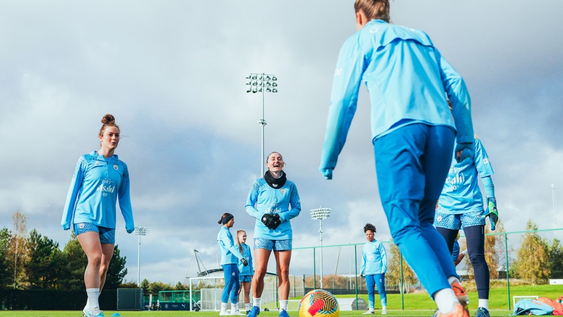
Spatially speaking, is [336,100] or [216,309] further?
[216,309]

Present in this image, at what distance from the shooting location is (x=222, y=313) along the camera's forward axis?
1469 centimetres

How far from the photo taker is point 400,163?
318 centimetres

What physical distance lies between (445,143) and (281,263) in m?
5.56

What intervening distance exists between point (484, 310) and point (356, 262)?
1842 centimetres

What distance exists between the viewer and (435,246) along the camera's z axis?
3.40 meters

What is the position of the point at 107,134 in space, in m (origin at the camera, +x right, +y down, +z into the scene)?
(-2.34, -0.32, 7.73)

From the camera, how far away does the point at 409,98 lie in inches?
129

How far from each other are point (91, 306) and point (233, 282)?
25.1ft

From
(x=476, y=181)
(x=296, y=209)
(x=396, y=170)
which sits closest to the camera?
(x=396, y=170)

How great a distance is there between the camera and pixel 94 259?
7.12m

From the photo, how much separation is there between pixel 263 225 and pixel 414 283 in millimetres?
16548

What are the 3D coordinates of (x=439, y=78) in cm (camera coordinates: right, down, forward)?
(96, -48, 349)

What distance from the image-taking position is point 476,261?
7027 millimetres

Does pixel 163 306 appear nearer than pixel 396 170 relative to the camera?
No

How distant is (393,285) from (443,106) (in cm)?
2216

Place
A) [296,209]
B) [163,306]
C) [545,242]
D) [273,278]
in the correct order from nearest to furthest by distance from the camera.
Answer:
[296,209] < [545,242] < [273,278] < [163,306]

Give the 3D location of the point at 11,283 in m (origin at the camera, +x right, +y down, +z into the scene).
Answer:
(-24.91, 11.54, 52.97)

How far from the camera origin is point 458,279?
3.38 meters

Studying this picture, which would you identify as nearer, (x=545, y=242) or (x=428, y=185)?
(x=428, y=185)

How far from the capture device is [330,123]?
3.38 metres

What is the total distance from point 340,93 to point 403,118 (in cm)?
40

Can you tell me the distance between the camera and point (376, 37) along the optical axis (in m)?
3.45
